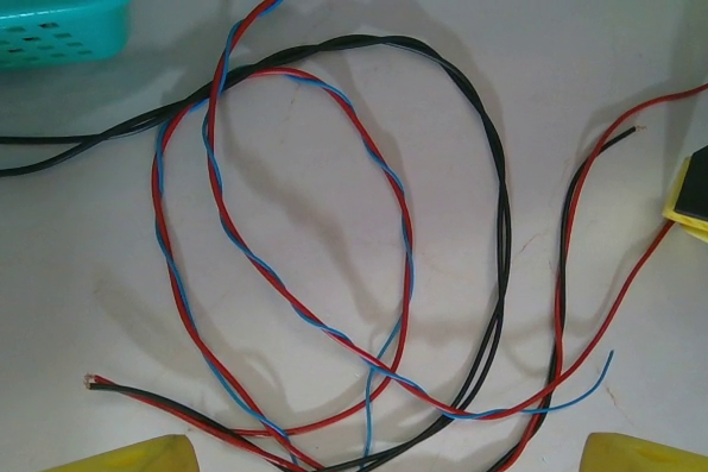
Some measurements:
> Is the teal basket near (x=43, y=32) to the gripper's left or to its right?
left
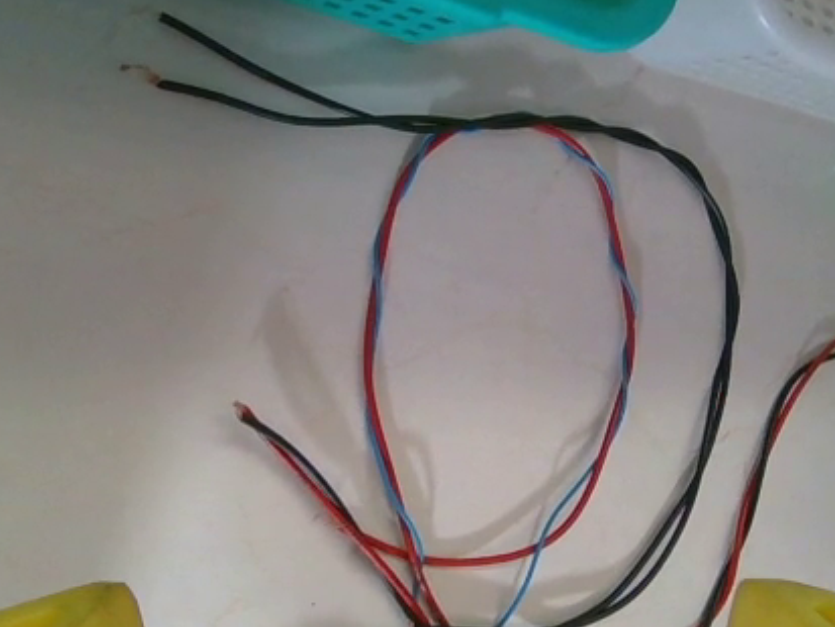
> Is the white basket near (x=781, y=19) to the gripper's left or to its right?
right
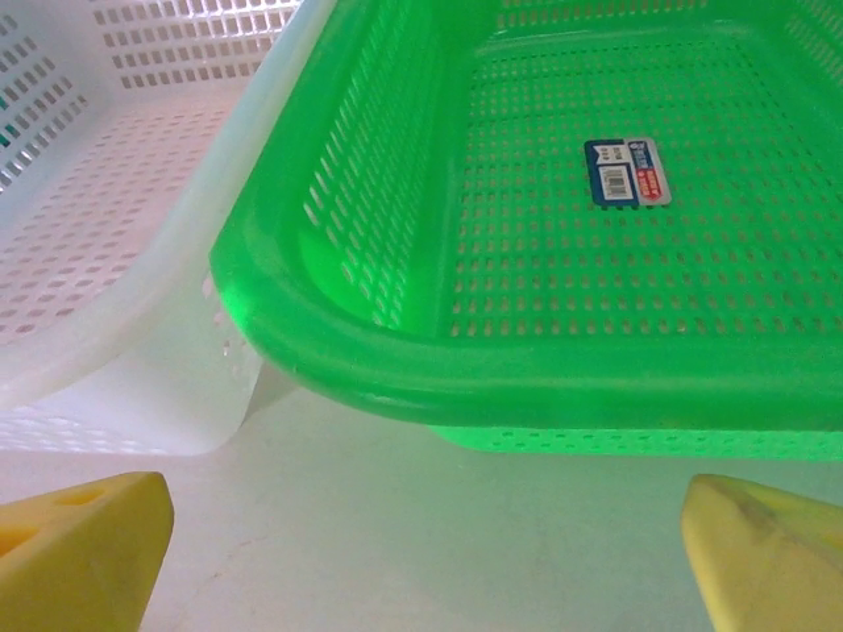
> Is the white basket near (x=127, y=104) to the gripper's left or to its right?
left
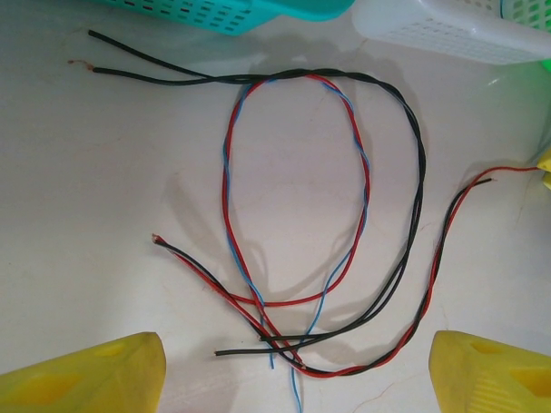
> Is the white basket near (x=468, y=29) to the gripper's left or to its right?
right
